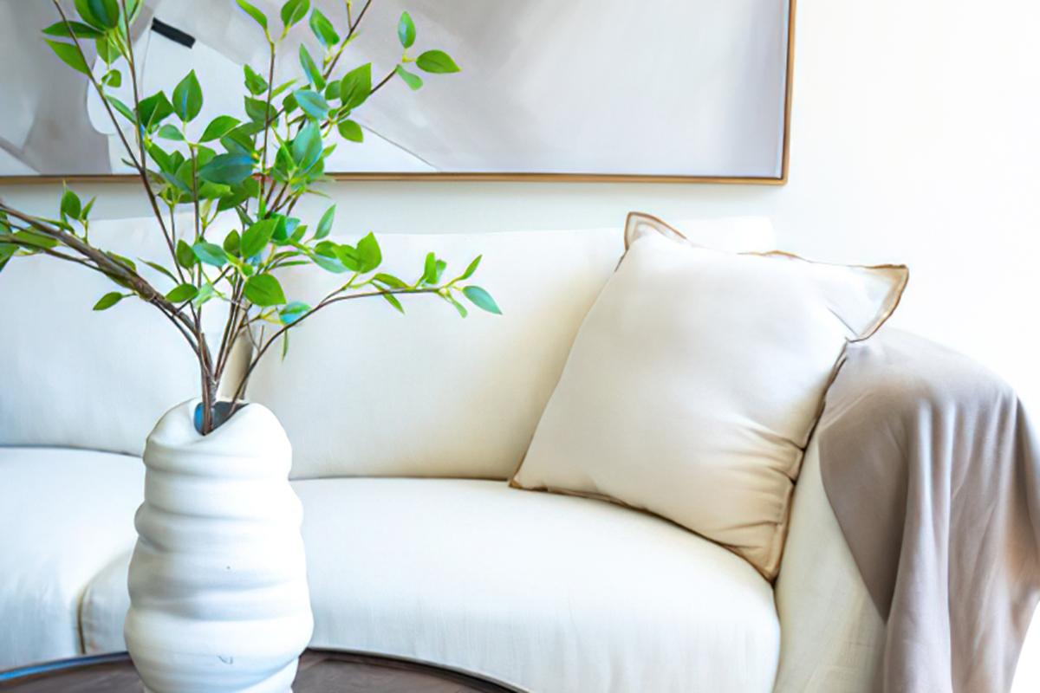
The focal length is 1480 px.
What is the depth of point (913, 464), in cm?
171.6
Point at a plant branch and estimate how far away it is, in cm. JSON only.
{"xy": [312, 312], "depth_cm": 139.2}
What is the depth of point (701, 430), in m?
1.957
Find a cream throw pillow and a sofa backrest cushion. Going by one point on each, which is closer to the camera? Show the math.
Cream throw pillow: pixel (704, 385), depth: about 197.9 cm
Sofa backrest cushion: pixel (443, 355), depth: about 228.9 cm
Depths: 197.9 < 228.9
Closer: cream throw pillow
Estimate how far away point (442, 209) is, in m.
2.690
